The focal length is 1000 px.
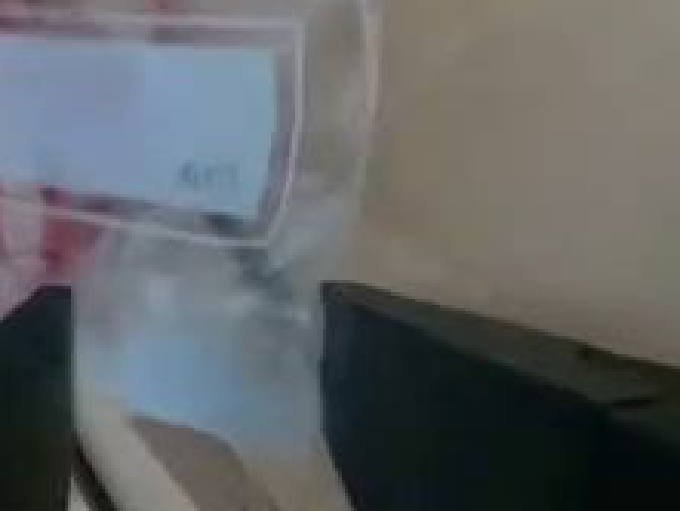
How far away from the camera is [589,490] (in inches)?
2.77

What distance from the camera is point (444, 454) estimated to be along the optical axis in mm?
75

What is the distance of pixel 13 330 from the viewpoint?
0.087m

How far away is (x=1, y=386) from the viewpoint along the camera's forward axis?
7.7 cm

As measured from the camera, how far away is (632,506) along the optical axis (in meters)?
0.066

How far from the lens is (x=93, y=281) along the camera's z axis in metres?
0.148

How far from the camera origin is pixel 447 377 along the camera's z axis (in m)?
0.088

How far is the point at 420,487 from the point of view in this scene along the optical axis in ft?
0.262

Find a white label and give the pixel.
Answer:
(133,130)
